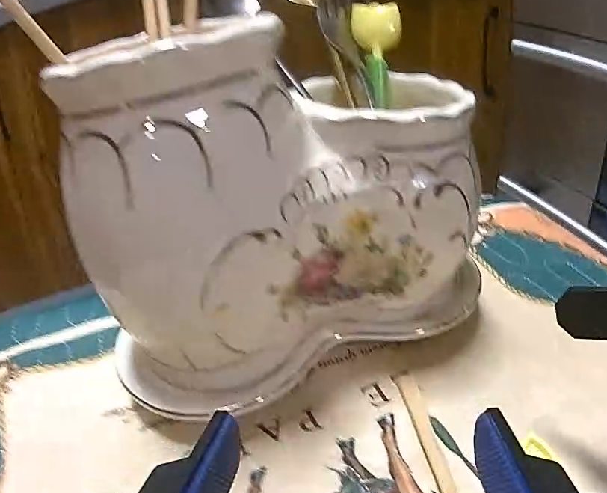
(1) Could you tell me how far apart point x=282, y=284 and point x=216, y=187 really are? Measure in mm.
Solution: Approx. 46 millimetres
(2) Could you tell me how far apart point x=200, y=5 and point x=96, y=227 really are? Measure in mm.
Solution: Approx. 103 millimetres
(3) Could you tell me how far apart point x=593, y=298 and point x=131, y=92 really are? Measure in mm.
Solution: Approx. 152 millimetres
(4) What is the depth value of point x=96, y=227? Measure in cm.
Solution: Approx. 13.6 centimetres
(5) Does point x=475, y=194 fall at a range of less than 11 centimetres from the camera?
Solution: No
